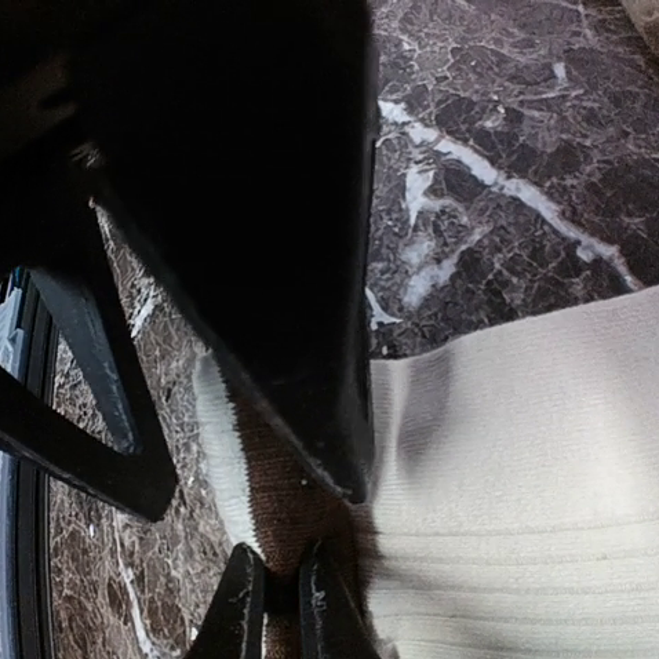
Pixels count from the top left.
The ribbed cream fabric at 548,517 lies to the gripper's right.
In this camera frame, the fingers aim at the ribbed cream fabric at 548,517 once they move up.
